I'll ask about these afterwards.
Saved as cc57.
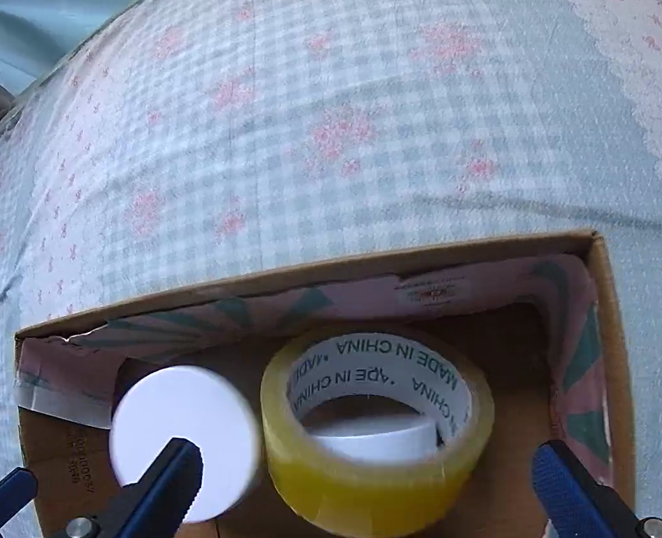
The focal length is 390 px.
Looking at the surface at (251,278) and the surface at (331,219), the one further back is the surface at (331,219).
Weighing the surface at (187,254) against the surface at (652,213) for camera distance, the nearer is the surface at (652,213).
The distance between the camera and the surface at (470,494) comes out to 174mm.
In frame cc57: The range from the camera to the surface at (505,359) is 185mm.
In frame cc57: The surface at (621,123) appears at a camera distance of 187mm.
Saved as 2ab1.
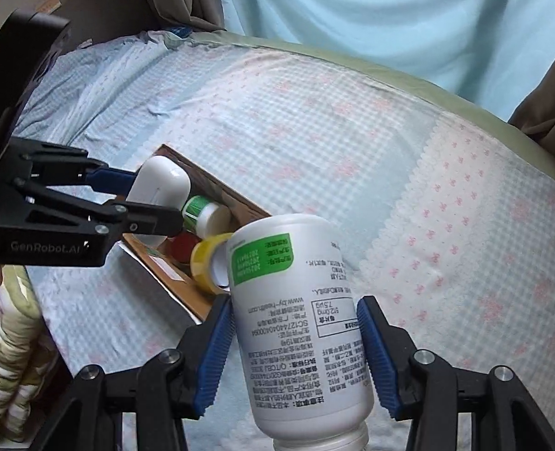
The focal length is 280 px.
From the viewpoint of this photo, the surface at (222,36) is 864mm away.
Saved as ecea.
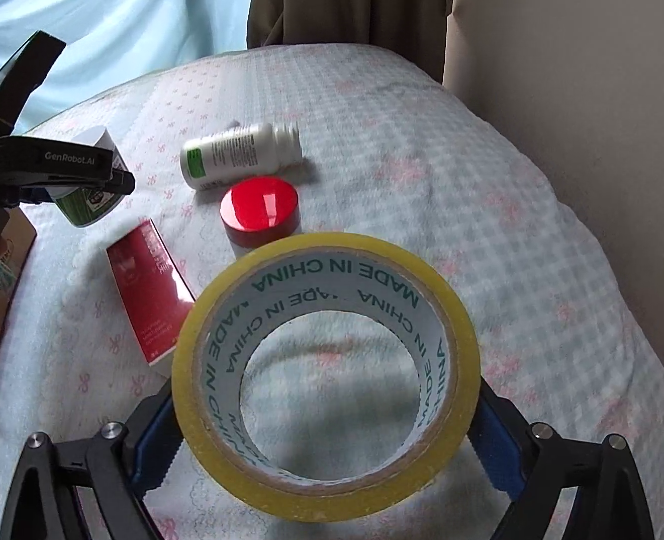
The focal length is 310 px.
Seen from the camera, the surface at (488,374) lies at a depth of 157mm.
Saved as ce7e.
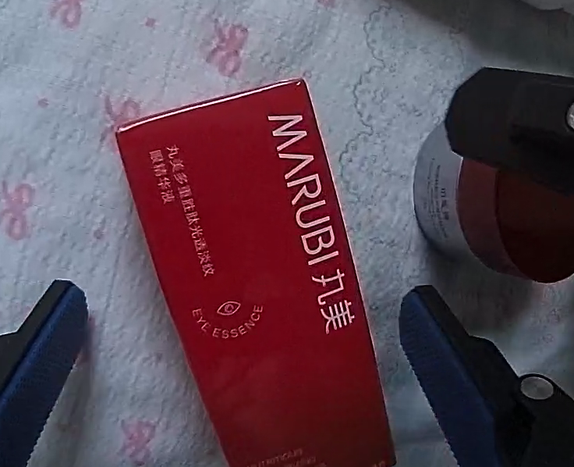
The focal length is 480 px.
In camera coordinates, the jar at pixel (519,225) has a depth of 116mm.
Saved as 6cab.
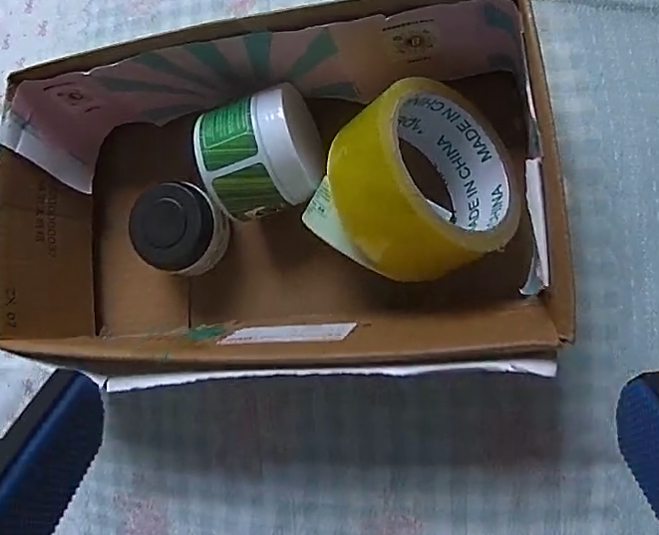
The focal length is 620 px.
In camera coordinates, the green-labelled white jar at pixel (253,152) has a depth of 316mm.
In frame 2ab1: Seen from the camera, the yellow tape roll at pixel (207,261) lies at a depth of 378mm.
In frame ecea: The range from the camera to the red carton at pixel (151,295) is 153mm.
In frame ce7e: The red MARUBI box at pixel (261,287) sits 98mm from the camera.
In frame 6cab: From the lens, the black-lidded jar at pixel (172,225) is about 347mm away.
